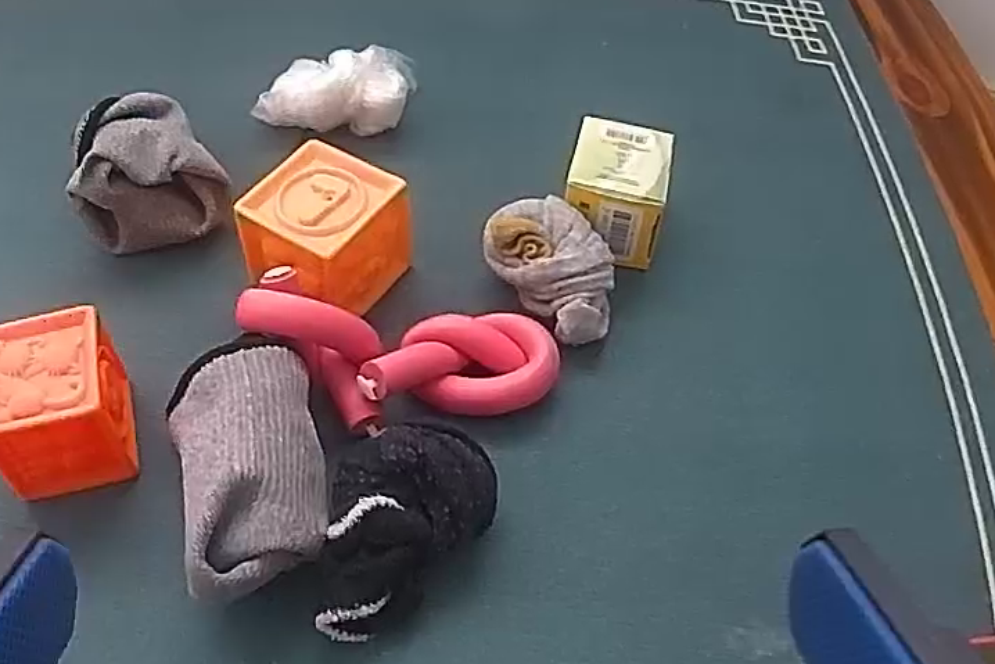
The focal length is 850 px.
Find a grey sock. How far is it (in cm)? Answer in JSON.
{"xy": [241, 430], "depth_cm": 28.5}
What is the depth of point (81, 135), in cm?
40.3
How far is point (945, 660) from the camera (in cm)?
7.4
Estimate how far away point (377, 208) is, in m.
0.352
